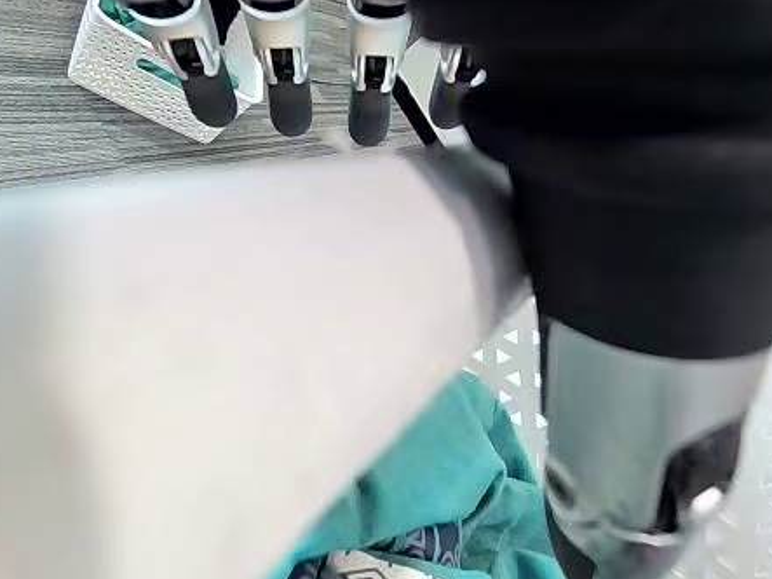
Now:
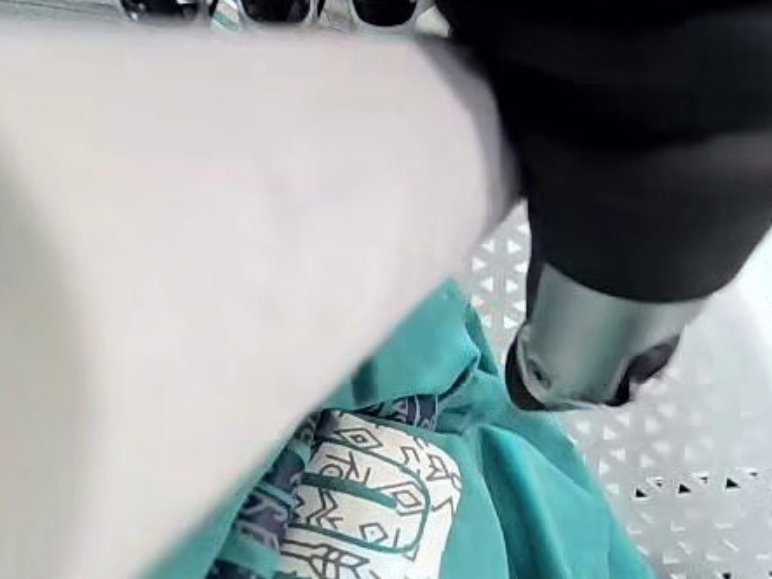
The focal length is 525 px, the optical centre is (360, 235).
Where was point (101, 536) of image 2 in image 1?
out of view
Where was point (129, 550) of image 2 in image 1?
out of view
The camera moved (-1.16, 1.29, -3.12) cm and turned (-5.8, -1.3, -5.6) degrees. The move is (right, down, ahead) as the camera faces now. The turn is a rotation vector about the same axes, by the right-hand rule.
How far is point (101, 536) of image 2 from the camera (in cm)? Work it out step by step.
Same point in image 1: out of view, so can't triangulate
Depth by eye ≈ 3.7 cm
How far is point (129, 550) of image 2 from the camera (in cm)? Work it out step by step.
Same point in image 1: out of view, so can't triangulate
Depth by eye ≈ 4.2 cm
